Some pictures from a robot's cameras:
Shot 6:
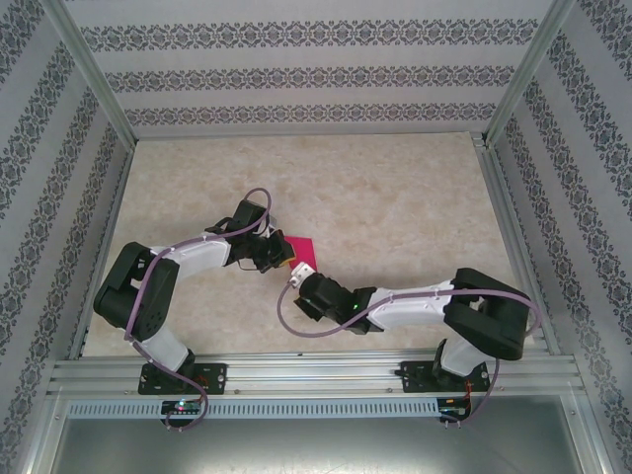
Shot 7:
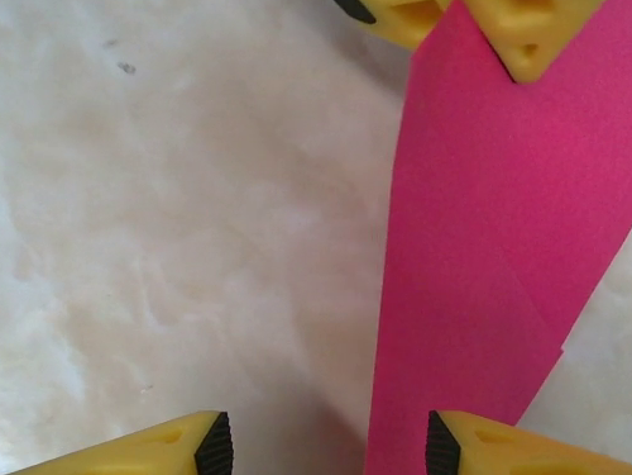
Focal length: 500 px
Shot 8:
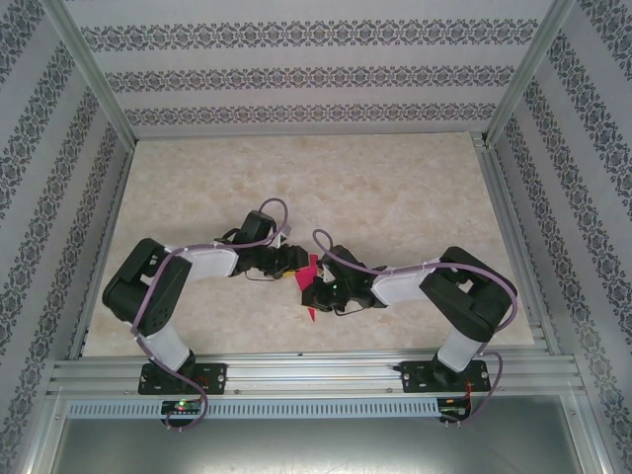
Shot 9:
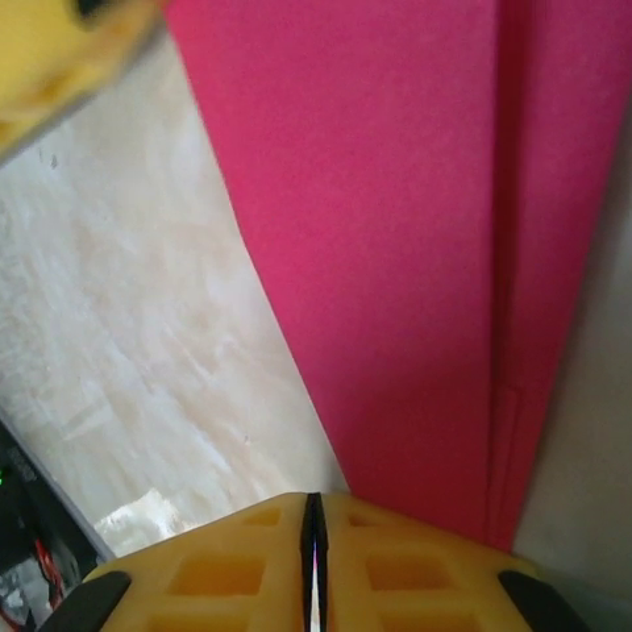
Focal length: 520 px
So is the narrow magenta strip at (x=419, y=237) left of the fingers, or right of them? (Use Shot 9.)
Right.
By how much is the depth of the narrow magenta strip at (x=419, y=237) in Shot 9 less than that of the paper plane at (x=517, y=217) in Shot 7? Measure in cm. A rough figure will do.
6 centimetres.
